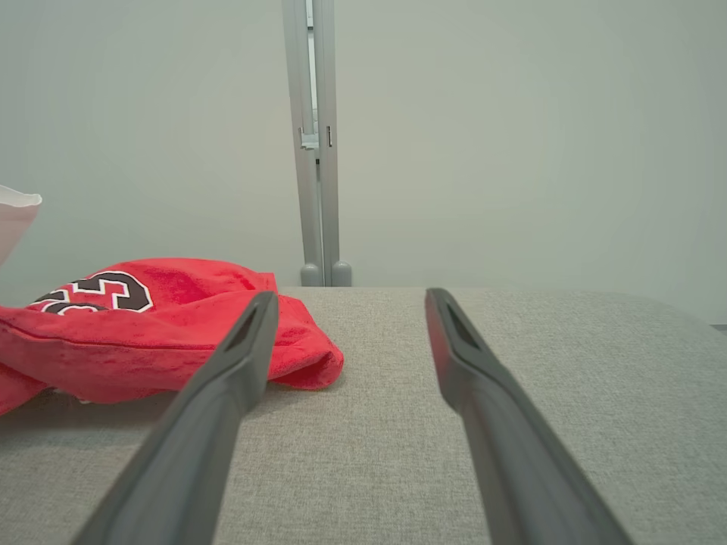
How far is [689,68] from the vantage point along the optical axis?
0.488 meters

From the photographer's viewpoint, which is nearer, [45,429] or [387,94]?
[45,429]

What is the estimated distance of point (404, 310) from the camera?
0.376 m

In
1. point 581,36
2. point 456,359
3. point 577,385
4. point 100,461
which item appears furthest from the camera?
point 581,36

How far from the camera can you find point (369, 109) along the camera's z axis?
51.7cm

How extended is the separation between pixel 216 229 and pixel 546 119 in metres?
0.515

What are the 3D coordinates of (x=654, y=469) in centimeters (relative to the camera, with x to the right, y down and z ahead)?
(17.4, 11.8, 22.8)

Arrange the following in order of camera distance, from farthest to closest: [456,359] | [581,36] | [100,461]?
[581,36] > [100,461] > [456,359]

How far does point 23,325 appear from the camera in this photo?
19.7 centimetres

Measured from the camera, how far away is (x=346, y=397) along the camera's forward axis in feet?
0.863

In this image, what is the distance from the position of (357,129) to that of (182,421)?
516mm

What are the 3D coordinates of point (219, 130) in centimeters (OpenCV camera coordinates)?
(-21.6, -21.3, 54.1)

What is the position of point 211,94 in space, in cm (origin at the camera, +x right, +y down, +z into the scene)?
(-22.1, -26.0, 52.4)

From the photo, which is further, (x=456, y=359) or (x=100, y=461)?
(x=100, y=461)

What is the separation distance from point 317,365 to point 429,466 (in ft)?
0.326

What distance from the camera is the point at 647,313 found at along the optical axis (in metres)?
0.390

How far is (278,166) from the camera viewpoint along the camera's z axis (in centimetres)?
55.6

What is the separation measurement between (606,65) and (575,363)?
41.0 centimetres

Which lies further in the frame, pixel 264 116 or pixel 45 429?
pixel 264 116

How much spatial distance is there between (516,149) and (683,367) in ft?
1.098

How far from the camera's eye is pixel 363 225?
582 mm

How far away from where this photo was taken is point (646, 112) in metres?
0.510

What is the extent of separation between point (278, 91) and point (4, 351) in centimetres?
44.9
